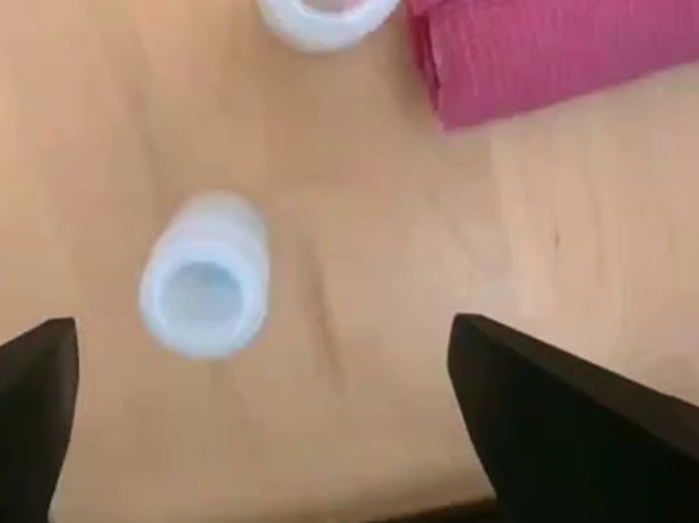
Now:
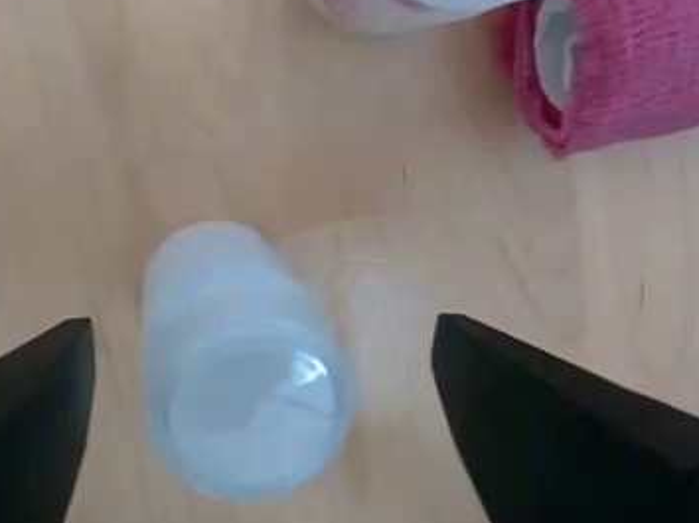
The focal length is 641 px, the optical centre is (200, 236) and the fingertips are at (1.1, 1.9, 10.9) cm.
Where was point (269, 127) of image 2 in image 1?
[250, 121]
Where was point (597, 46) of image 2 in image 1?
[448, 56]
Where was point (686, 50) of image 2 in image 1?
[513, 54]
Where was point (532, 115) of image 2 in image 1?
[436, 104]
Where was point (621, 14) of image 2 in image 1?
[460, 34]
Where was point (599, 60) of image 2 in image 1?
[451, 65]
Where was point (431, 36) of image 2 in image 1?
[365, 51]
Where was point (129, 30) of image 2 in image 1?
[146, 59]
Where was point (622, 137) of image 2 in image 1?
[488, 117]
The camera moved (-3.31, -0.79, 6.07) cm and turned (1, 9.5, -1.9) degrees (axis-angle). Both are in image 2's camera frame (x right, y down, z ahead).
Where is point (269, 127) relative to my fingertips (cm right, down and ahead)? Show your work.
Same point in image 1: (250, 121)
Lens distortion: small
With the camera's turn undone = (250, 121) rotated by (-1, -9.5, 1.9) degrees = (147, 132)
Parallax in x = 147 - 269 = -122 px
Pixels from centre = 147 - 200 = -53 px
Depth = (focal length · move right - pixels from centre · move ahead) / parallax = (641 · (-3.31) - (-53) · 6.07) / (-122) = (-2121.71 - (-321.71)) / (-122) = -1800 / (-122) = 14.8 cm
Right of the camera = (x - centre x) · depth / focal length = (269 - 200) · 14.8 / 641 = 1.6 cm
Down from the camera = (y - centre y) · depth / focal length = (127 - 236) · 14.8 / 641 = -2.5 cm
Offset = (right, down, depth) - fingertips = (1.6, -2.5, 14.8) - (1.1, 1.9, 10.9) = (0.5, -4.4, 3.9) cm
Between the fingers? no
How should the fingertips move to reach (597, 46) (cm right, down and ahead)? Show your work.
Same point in image 1: (448, 56)
Lens distortion: small
With the camera's turn undone = (448, 56) rotated by (-1, -9.5, 1.9) degrees = (337, 83)
Parallax in x = 337 - 597 = -260 px
Pixels from centre = 337 - 200 = 137 px
Depth = (focal length · move right - pixels from centre · move ahead) / parallax = (641 · (-3.31) - 137 · 6.07) / (-260) = (-2121.71 - 831.59) / (-260) = -2953.3 / (-260) = 11.4 cm
Right of the camera = (x - centre x) · depth / focal length = (597 - 200) · 11.4 / 641 = 7.1 cm
Down from the camera = (y - centre y) · depth / focal length = (46 - 236) · 11.4 / 641 = -3.4 cm
Offset = (right, down, depth) - fingertips = (7.1, -3.4, 11.4) - (1.1, 1.9, 10.9) = (6.0, -5.3, 0.5) cm
Between the fingers? no
